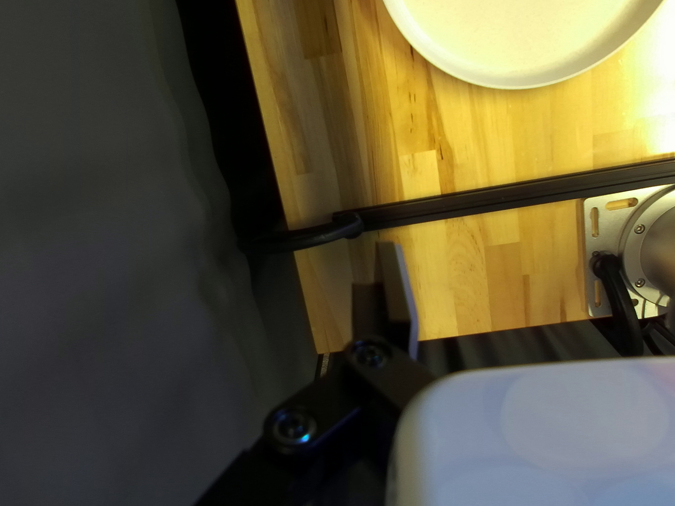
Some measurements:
Q: Of the point at x=371, y=374 and the point at x=356, y=204, which lies nearer to the camera?
A: The point at x=371, y=374
Q: How far off is the point at x=613, y=450 from whoever took this picture (inches)?
A: 2.6 inches
Q: Is the distance from the camera to the point at x=410, y=261 smaller than the distance from the camera to the point at x=666, y=409? Return a boolean.
A: False
Q: How far from the point at x=410, y=261 is the point at x=666, y=409 (inches)?
A: 17.1 inches
Q: The point at x=303, y=189 — depth (inches)?
A: 19.3 inches
Q: Camera distance of the point at x=472, y=170 (inches)?
A: 18.6 inches
